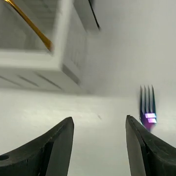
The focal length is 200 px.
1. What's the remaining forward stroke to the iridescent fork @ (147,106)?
The approach depth from the fingertips to the iridescent fork @ (147,106) is about 0.090m.
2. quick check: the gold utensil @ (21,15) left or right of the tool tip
From the hand's current position, the gold utensil @ (21,15) is to the left.
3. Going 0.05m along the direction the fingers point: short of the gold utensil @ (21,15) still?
yes
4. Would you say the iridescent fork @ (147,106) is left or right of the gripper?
To center on the iridescent fork @ (147,106), the arm must translate right.
